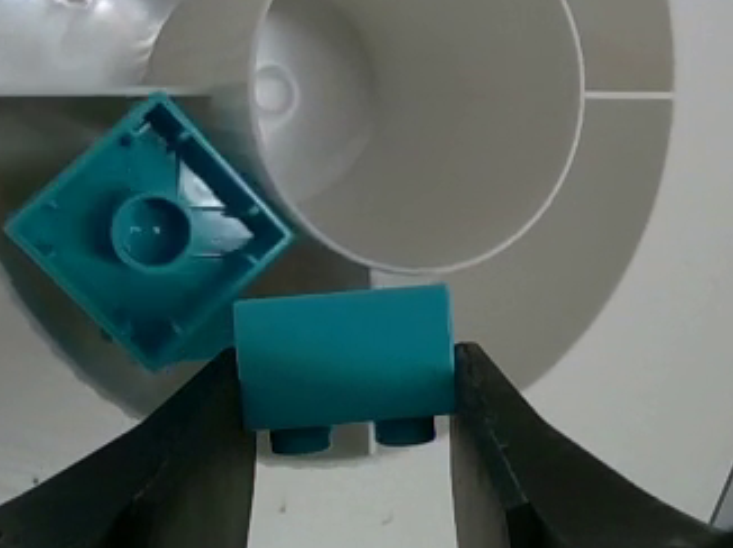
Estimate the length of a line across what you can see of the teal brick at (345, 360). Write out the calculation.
Real size ~ 2.0 cm
Edge pixels: (340, 294), (350, 424)
Size in pixels = sqrt((350 - 340)**2 + (424 - 294)**2) = 130 px
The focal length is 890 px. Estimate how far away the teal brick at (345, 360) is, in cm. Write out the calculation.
Distance = focal length * real size / size in pixels = 890 * 2.0 / 130 = 13.7 cm
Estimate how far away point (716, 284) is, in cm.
34.0
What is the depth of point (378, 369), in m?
0.134
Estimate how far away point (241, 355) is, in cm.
13.3
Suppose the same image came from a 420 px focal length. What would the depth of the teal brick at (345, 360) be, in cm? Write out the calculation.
Distance = focal length * real size / size in pixels = 420 * 2.0 / 130 = 6.5 cm
